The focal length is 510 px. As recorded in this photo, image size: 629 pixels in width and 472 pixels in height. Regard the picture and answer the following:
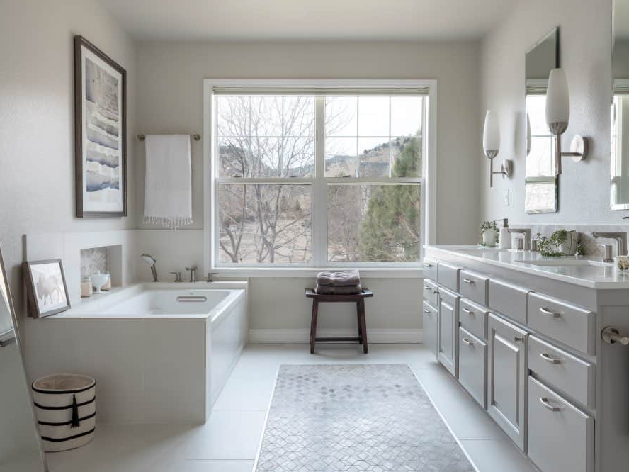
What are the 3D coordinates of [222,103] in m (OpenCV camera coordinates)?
(-0.78, -1.13, 4.36)

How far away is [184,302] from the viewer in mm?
4004

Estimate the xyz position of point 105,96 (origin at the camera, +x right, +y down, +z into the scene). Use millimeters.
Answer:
(-1475, -985, 3597)

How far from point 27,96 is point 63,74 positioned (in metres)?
0.45

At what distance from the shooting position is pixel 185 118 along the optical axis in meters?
4.28

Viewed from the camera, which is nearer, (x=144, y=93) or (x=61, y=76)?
(x=61, y=76)

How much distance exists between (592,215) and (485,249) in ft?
2.55

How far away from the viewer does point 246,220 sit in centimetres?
437

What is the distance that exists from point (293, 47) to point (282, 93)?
1.26ft

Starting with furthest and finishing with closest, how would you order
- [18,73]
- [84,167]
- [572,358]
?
[84,167] → [18,73] → [572,358]

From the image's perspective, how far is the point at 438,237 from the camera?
14.1 ft

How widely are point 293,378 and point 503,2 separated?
2919mm

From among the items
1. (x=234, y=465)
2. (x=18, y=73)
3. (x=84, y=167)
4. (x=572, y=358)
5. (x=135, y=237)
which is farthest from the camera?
(x=135, y=237)

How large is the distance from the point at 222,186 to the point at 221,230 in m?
0.38

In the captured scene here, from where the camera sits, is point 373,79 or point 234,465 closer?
point 234,465

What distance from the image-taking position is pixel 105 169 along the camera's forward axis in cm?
361

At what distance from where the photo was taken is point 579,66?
8.72 ft

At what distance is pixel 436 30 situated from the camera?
13.1 ft

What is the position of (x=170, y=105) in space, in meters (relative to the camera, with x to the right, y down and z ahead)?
(-1.21, -1.10, 4.28)

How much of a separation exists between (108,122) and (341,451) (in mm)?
2776

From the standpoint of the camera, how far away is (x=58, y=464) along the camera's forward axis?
218cm

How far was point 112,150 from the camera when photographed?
373 centimetres

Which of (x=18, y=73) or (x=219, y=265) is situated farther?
(x=219, y=265)
